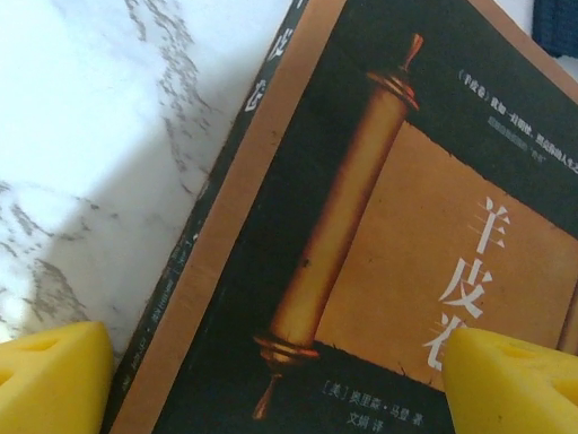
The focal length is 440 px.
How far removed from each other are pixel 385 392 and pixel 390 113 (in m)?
0.069

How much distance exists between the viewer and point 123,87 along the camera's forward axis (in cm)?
9.1

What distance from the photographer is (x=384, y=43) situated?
10.5 cm

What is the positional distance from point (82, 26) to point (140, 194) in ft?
0.117

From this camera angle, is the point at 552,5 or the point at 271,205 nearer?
the point at 271,205

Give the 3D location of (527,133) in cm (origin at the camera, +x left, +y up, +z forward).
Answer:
(-7.0, 2.4, 13.1)

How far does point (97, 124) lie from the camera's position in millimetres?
89

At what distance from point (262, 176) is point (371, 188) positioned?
0.093 feet

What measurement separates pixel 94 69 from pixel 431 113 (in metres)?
0.080

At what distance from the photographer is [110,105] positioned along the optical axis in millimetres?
90

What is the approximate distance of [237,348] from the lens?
93 millimetres

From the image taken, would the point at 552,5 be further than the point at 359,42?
Yes

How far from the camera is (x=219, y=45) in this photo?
100mm

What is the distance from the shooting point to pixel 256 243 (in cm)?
9.3

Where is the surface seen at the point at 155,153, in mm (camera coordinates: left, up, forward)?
(29, 14, 95)

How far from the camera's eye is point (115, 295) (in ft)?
0.306

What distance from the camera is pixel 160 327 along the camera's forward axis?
0.086m

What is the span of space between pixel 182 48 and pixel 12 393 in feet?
0.240

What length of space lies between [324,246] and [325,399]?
3.6cm

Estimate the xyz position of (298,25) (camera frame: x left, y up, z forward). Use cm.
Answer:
(-0.2, 4.2, 9.6)

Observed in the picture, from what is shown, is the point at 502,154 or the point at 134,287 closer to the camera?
the point at 134,287
